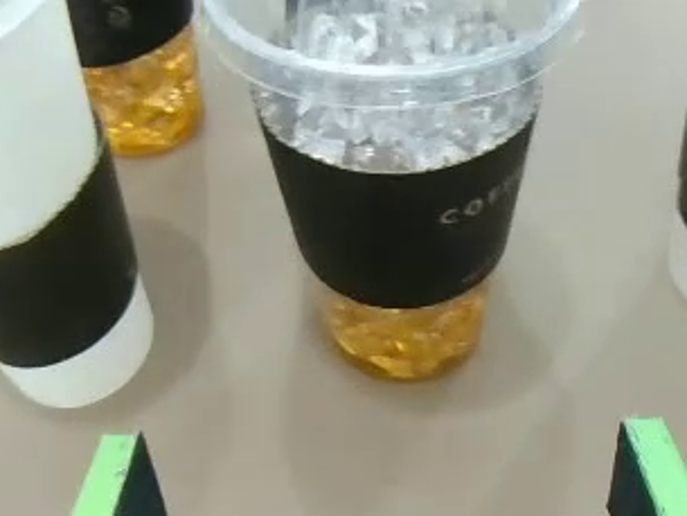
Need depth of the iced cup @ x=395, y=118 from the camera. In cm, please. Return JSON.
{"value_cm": 16.7}

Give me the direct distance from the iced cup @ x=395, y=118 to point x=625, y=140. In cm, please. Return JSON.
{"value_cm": 21.2}

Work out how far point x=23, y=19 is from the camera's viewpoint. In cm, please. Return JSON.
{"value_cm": 16.8}

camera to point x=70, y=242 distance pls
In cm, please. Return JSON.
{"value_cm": 22.6}

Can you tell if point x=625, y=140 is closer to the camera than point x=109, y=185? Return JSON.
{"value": false}

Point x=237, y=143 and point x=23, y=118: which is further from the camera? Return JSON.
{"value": "point x=237, y=143"}

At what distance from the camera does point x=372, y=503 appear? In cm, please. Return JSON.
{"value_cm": 25.0}

